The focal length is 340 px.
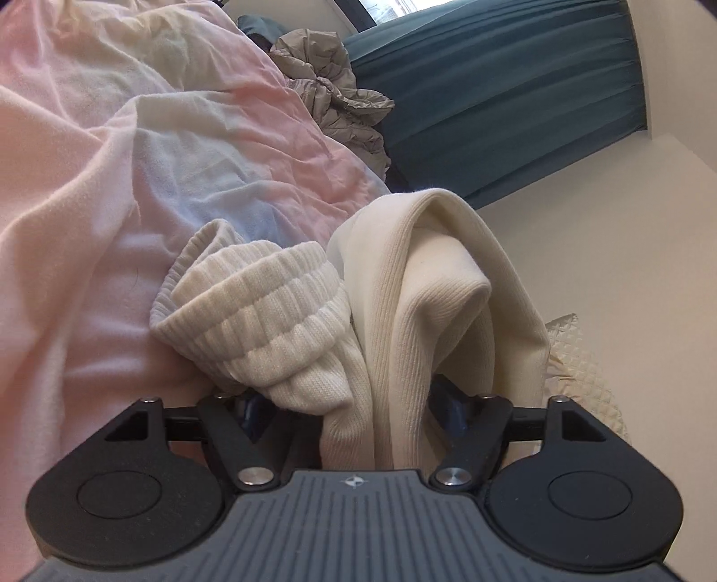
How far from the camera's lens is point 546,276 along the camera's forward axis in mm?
1482

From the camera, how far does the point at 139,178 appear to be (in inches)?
5.50

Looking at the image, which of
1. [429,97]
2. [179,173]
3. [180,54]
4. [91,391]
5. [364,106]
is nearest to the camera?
[91,391]

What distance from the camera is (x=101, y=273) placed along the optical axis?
0.103 meters

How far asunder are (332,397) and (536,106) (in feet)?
6.508

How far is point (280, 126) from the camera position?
14.19 inches

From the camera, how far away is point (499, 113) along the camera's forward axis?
1.462m

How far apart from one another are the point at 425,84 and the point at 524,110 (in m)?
0.598

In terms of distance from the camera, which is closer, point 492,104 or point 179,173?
point 179,173

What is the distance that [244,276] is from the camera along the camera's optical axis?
0.315 ft

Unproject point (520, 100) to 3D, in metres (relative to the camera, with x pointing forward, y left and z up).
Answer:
(1.398, -0.891, 1.058)

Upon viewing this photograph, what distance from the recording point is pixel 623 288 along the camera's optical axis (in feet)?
3.894

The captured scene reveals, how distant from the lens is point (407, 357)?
0.098m

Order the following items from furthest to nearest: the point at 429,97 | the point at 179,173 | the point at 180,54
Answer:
the point at 429,97 → the point at 180,54 → the point at 179,173

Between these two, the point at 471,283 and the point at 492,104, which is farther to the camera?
the point at 492,104

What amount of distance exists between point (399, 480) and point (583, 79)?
85.11 inches

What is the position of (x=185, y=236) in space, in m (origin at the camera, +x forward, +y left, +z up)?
(0.159, 0.088, 0.033)

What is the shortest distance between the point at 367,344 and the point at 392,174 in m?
1.745

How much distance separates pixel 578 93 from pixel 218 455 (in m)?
2.185

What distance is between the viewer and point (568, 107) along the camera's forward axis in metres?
1.398

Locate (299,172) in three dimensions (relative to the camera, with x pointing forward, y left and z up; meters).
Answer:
(0.371, 0.064, 0.149)

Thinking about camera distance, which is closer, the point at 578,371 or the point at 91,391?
the point at 91,391

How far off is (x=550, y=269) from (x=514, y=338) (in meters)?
1.650
